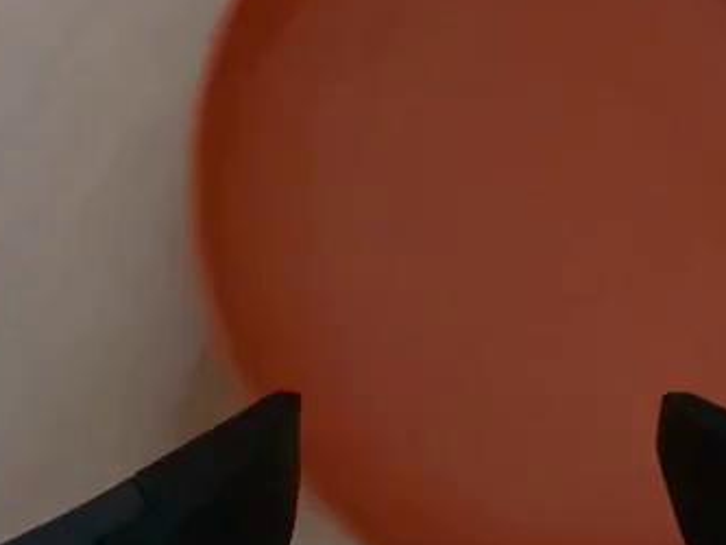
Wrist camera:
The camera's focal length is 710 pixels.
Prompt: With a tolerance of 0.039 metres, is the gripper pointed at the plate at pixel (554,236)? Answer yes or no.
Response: Yes.

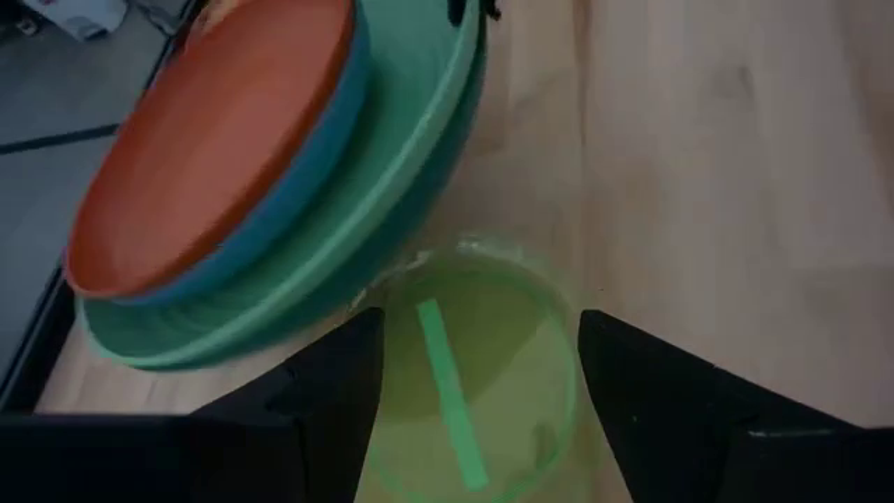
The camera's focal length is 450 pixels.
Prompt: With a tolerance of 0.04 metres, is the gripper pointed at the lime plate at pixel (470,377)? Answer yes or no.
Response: No.

